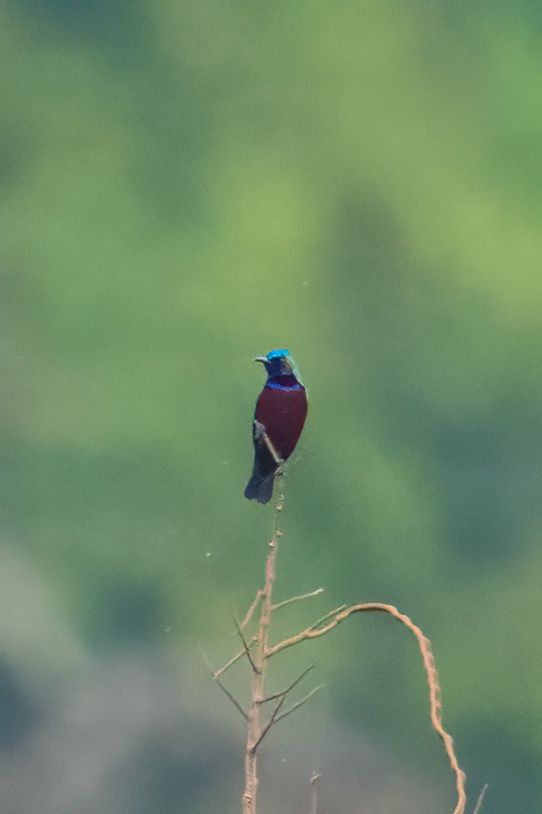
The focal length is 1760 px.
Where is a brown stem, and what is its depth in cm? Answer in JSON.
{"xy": [260, 670], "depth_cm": 99.3}
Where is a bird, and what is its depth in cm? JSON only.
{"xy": [276, 422], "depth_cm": 120.9}
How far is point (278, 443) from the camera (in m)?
1.192
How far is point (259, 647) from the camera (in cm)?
99.0
